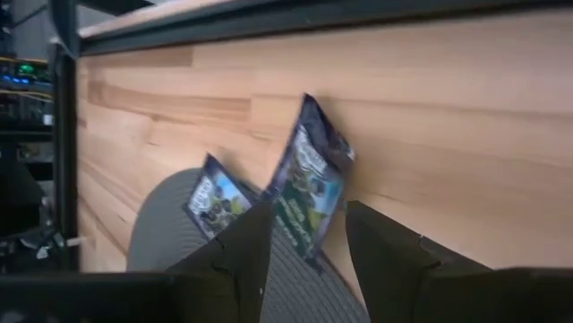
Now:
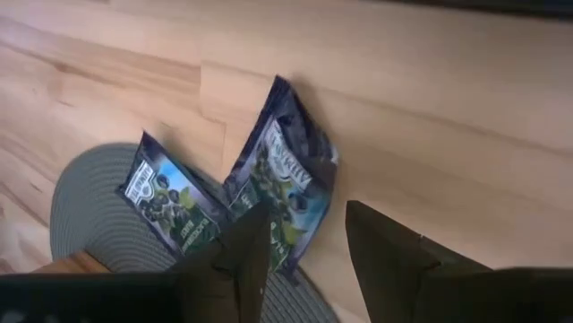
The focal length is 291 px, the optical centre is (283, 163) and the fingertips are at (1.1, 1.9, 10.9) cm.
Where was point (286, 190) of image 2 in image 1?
[308, 177]
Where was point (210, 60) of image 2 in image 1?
[258, 93]
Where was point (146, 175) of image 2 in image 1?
[206, 188]
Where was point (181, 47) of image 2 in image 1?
[239, 87]
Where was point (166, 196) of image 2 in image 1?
[220, 206]
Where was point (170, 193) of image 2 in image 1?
[223, 202]
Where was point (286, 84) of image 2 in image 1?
[312, 98]
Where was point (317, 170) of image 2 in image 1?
[333, 159]
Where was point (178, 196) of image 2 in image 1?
[229, 205]
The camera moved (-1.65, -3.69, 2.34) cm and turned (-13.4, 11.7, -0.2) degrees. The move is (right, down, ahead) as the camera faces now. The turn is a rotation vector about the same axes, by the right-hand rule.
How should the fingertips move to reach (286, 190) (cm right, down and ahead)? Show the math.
In image 1: (308, 177)
Lens distortion: small
With the camera's turn undone = (308, 177) rotated by (13.4, -11.7, 0.2) degrees = (248, 108)
Shift in y = 108 - 190 = -82 px
Pixels from centre = 108 - 163 = -55 px
Depth = (focal length × move down - pixels from centre × move ahead) / shift = (291 × (-3.69) - (-55) × 2.34) / (-82) = (-1073.79 - (-128.7)) / (-82) = -945.09 / (-82) = 11.5 cm
Right of the camera = (x - centre x) × depth / focal length = (286 - 283) × 11.5 / 291 = 0.1 cm
Down from the camera = (y - centre y) × depth / focal length = (190 - 163) × 11.5 / 291 = 1.1 cm
Offset = (right, down, depth) - fingertips = (0.1, 1.1, 11.5) - (1.1, 1.9, 10.9) = (-1.0, -0.8, 0.6) cm
Between the fingers? maybe
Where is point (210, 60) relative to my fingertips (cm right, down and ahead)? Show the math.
In image 1: (258, 93)
Lens distortion: small
With the camera's turn undone = (258, 93) rotated by (13.4, -11.7, 0.2) degrees = (191, 10)
Shift in y = 10 - 60 = -50 px
Pixels from centre = 10 - 163 = -153 px
Depth = (focal length × move down - pixels from centre × move ahead) / shift = (291 × (-3.69) - (-153) × 2.34) / (-50) = (-1073.79 - (-358.02)) / (-50) = -715.77 / (-50) = 14.3 cm
Right of the camera = (x - centre x) × depth / focal length = (210 - 283) × 14.3 / 291 = -3.6 cm
Down from the camera = (y - centre y) × depth / focal length = (60 - 163) × 14.3 / 291 = -5.1 cm
Offset = (right, down, depth) - fingertips = (-3.6, -5.1, 14.3) - (1.1, 1.9, 10.9) = (-4.7, -7.0, 3.4) cm
Between the fingers? no
